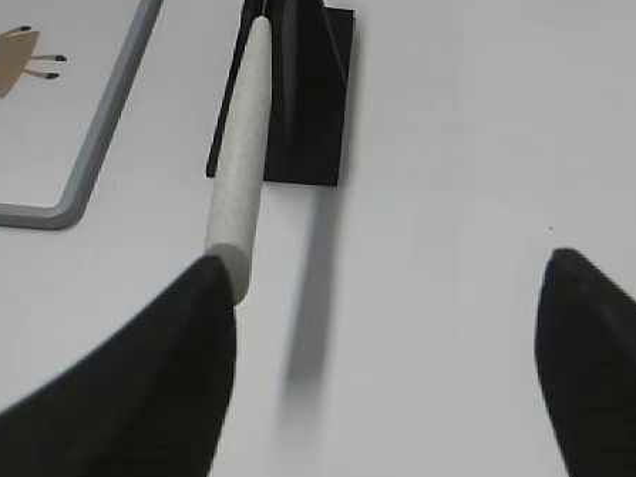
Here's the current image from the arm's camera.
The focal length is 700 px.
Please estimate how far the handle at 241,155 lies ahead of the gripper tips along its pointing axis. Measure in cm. ~16.1 cm
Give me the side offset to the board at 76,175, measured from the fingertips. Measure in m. Left 0.174 m
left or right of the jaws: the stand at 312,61 Left
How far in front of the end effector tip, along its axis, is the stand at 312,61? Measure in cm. ~33.4 cm
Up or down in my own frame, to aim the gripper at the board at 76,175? Down
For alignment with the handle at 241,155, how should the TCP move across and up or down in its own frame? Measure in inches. Left 2.3 in, down 1.6 in
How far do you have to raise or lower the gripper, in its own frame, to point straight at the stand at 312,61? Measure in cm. Down 5.1 cm
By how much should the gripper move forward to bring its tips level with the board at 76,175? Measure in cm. ~26.5 cm
